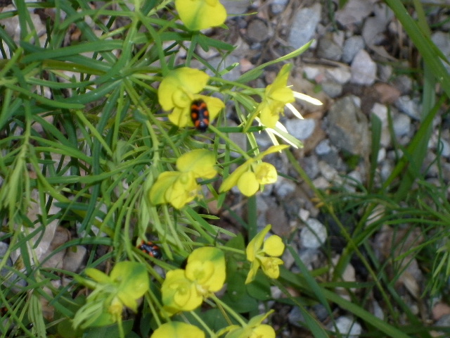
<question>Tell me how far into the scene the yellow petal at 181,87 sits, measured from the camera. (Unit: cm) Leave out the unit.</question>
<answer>20.3</answer>
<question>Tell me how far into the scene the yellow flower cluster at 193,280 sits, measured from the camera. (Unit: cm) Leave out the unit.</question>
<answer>20.2</answer>
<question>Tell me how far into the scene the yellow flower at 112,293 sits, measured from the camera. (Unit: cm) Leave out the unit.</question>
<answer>19.7</answer>
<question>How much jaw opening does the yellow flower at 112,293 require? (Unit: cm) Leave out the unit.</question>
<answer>1.7</answer>
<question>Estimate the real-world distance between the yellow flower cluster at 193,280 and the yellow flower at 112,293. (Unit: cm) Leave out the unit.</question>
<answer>2.2</answer>
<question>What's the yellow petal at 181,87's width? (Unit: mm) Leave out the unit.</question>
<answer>15</answer>
